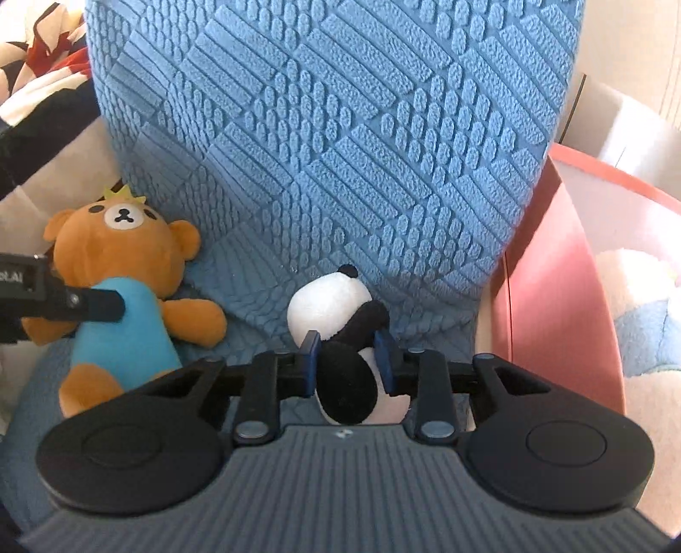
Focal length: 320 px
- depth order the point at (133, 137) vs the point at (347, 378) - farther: The point at (133, 137).
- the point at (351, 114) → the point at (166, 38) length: 14.4 cm.
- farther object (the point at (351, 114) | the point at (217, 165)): The point at (217, 165).
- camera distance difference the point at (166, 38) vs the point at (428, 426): 8.3 cm.
